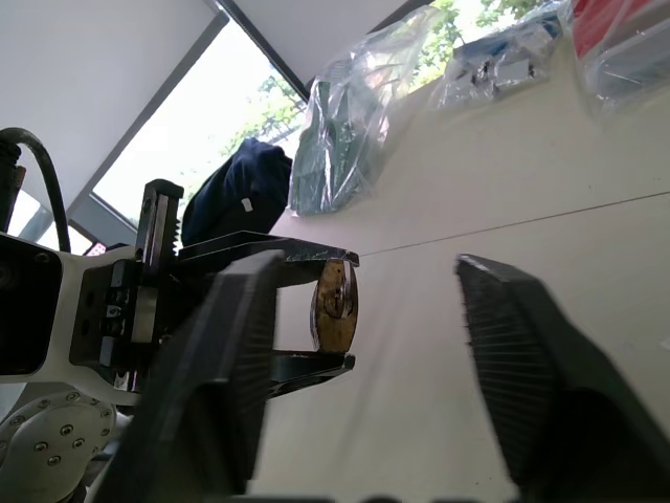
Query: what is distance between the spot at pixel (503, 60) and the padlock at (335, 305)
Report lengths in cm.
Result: 42.0
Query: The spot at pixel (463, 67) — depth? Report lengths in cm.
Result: 47.5
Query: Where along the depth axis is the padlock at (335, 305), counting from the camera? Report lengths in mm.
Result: 127
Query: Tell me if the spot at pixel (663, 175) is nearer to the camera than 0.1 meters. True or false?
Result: false
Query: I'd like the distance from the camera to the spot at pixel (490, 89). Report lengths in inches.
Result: 16.9
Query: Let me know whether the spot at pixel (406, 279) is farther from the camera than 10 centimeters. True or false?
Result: true
